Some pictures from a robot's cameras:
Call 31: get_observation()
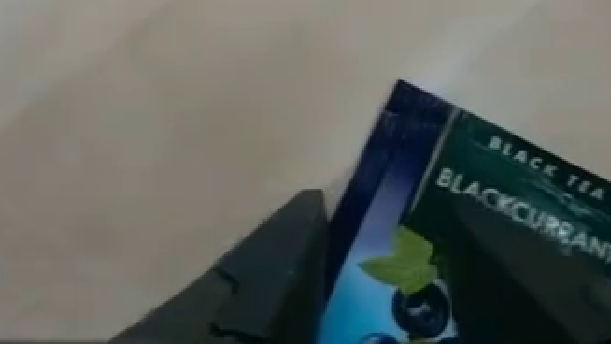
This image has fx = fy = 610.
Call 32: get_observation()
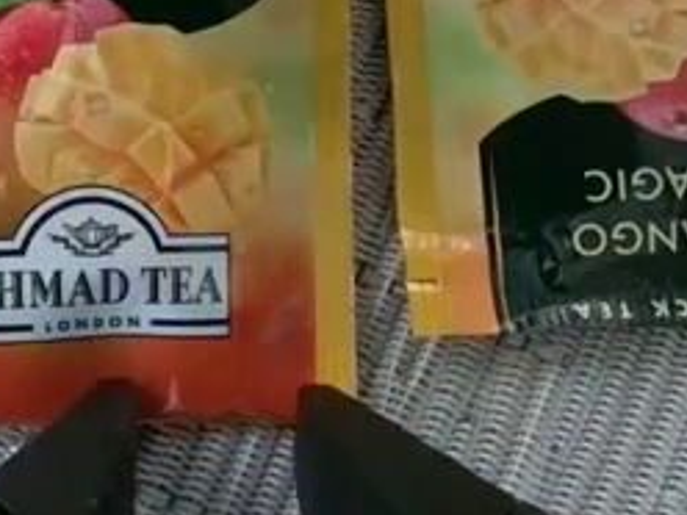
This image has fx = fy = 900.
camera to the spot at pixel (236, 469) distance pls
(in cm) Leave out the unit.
10.9
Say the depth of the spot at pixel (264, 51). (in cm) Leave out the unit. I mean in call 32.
11.3
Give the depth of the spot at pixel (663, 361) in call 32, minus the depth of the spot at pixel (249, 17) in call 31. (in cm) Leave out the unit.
2.1
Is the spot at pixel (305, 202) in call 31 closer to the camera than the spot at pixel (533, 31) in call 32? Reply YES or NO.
YES
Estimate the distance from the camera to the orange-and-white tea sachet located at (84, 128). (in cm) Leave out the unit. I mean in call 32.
10.6
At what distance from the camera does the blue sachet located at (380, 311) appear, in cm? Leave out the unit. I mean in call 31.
10.4
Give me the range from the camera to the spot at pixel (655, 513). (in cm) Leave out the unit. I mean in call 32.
12.3
